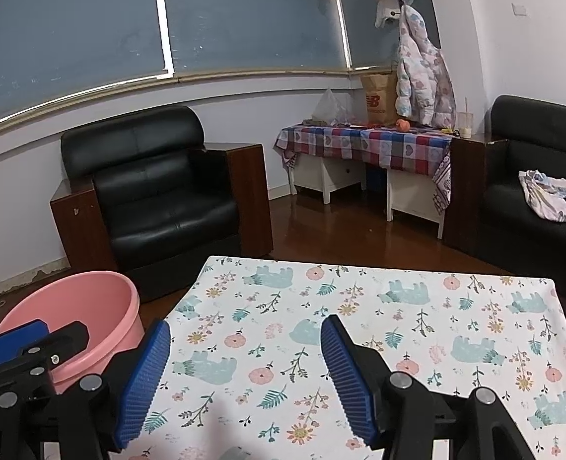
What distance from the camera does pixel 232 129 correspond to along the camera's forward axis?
76.88 inches

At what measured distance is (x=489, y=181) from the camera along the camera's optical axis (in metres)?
1.15

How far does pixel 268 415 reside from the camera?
22.1 cm

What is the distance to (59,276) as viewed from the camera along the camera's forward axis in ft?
4.64

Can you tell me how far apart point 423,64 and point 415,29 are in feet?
0.75

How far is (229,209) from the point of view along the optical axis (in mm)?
1254

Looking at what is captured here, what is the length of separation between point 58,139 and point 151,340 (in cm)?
177.9

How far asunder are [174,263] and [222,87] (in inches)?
47.78

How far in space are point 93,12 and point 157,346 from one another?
1.97 metres

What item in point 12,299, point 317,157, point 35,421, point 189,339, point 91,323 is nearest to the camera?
point 35,421

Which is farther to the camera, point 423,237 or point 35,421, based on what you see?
point 423,237

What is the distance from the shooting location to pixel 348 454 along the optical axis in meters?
0.18

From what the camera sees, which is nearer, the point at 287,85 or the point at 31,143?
the point at 31,143

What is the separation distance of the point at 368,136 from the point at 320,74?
0.96 meters

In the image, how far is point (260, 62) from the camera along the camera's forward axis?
1920 mm

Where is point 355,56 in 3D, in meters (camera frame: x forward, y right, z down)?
(2.291, 0.663, -1.494)

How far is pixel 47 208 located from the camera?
1372 mm

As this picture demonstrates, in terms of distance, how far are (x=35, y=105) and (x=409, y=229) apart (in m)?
2.22

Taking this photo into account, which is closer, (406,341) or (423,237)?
(406,341)

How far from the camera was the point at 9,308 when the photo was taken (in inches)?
43.84

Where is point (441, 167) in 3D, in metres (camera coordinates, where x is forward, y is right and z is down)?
(1.292, 0.757, -0.298)

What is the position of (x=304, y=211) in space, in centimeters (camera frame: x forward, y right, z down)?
(203.2, 14.4, -12.4)

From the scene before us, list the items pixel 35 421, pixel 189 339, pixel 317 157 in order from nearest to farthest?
pixel 35 421
pixel 189 339
pixel 317 157
